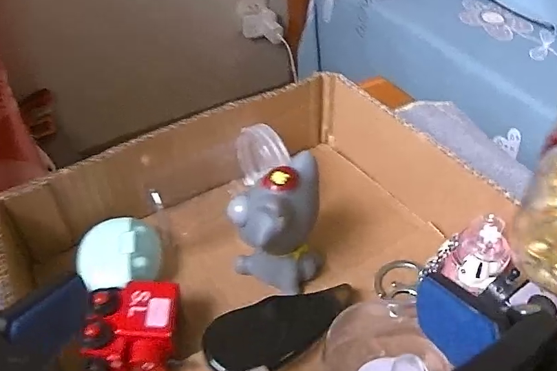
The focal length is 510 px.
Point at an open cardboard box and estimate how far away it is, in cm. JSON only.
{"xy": [354, 120], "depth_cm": 35.7}
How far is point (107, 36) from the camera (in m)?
1.09
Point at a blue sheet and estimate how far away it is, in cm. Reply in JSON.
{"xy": [465, 38], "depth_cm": 80.0}
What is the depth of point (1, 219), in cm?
26.6
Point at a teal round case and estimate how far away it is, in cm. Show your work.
Position in the image: (120, 251)
Edges: (75, 257), (163, 249)
Apparent size = sqrt((163 - 75)**2 + (257 - 249)**2) = 88 px
True size ~ 5.3 cm
Distance = focal length * true size / apparent size = 510 * 5.3 / 88 = 30.7 cm
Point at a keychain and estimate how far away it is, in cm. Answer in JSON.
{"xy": [478, 258], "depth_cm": 24.1}
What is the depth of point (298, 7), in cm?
112.6
